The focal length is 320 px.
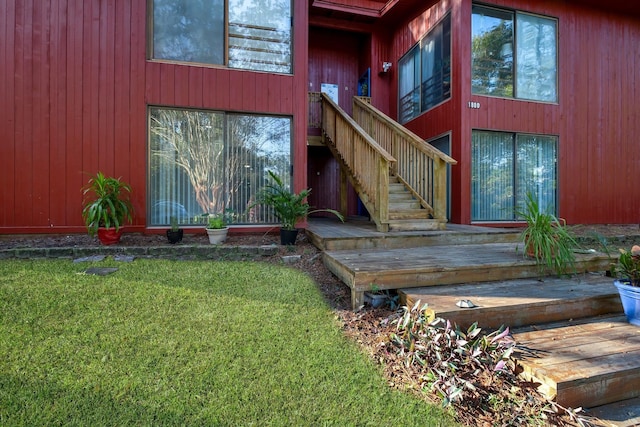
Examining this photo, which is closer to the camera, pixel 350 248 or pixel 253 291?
pixel 253 291

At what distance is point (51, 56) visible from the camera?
4.47m

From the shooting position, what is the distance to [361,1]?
25.2ft

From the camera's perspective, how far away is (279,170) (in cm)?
517

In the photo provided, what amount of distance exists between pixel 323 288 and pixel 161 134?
11.5ft

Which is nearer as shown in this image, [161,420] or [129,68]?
[161,420]

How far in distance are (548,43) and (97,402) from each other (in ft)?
28.5

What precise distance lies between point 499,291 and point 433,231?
1.90 meters

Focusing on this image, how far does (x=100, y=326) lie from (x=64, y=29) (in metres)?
4.57

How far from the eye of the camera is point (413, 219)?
468 centimetres

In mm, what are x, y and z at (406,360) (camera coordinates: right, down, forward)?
(508, 863, 1883)

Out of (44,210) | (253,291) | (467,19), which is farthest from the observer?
(467,19)

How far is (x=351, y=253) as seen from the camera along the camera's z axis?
11.1 ft

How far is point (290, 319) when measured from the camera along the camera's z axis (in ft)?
7.79

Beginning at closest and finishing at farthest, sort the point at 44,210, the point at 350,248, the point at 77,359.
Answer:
the point at 77,359 → the point at 350,248 → the point at 44,210

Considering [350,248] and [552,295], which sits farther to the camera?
[350,248]

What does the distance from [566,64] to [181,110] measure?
7.47 m

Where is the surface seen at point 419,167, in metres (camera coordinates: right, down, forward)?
(1.61, -0.74, 5.18)

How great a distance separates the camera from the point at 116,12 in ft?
15.1

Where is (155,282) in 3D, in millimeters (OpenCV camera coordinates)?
(-1535, 644, 2994)

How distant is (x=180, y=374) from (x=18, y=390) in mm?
731

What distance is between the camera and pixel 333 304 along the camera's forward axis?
2691 millimetres

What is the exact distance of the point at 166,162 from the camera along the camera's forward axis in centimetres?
477
